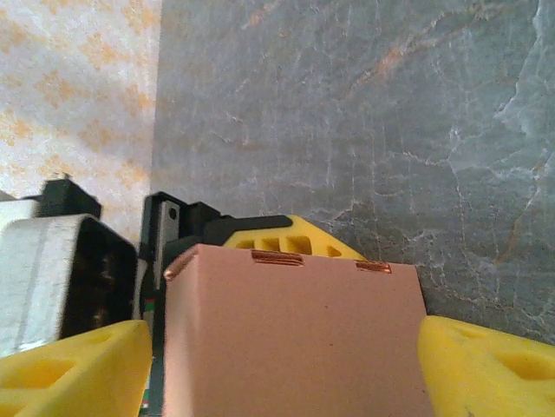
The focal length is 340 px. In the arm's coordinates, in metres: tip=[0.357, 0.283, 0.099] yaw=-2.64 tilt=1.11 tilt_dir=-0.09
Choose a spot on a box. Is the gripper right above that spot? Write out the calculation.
Box: pixel (296, 340)
Spot straight below the gripper: (457, 300)
Offset right in the image ≈ -0.007 m
Offset up in the image ≈ -0.004 m
Image right, in the arm's axes = (cos(yaw), sin(yaw)) = (cos(-2.64), sin(-2.64)) = (-0.877, -0.481)
Image up, in the arm's axes = (-sin(yaw), cos(yaw)) = (0.481, -0.877)
Move = offset right × image right + offset up × image up = -0.007 × (-0.877, -0.481) + (-0.004) × (0.481, -0.877) = (0.004, 0.007) m
Target = tip + move = (0.357, 0.283) + (0.004, 0.007) = (0.361, 0.290) m
Length of the move = √(0.004² + 0.007²) = 0.008 m
Lined up (within 0.02 m)? 0.008 < 0.02, so yes
